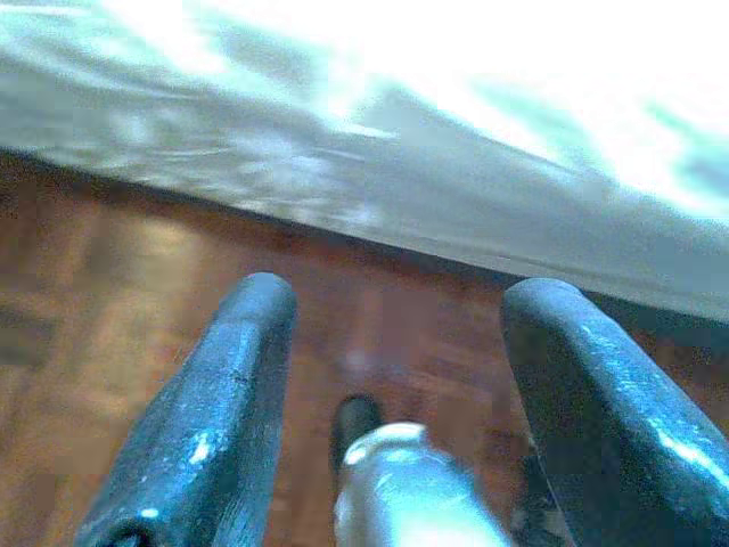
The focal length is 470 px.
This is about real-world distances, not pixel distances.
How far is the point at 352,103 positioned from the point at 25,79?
0.21 m

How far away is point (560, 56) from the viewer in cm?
24.9

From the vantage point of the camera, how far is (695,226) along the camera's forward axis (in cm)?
27.4

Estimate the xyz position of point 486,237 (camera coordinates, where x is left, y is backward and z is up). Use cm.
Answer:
(-8.5, -33.5, 2.6)

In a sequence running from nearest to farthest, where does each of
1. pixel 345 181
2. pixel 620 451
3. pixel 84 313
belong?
pixel 620 451, pixel 345 181, pixel 84 313

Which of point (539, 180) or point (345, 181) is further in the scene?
point (345, 181)

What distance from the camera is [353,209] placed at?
1.183 ft

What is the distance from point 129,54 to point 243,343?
268 mm

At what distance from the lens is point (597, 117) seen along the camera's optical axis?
0.839ft

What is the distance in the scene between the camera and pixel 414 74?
0.25m

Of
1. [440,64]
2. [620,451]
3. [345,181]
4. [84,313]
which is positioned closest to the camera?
[620,451]

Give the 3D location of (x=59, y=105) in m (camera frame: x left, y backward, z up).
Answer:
(0.207, -0.297, 0.111)

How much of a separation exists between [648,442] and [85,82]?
33.6 centimetres

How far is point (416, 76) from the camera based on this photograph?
0.833 ft

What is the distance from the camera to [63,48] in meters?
0.27

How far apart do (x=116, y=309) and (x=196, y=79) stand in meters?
0.48

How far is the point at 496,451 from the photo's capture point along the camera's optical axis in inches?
25.25

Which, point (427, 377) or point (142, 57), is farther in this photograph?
point (427, 377)

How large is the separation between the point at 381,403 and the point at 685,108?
504 mm

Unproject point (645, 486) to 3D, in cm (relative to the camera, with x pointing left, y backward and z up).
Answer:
(-3.5, -5.7, -2.7)

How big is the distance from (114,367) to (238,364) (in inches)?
26.16

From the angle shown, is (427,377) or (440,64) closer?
(440,64)

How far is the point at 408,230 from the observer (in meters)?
0.37
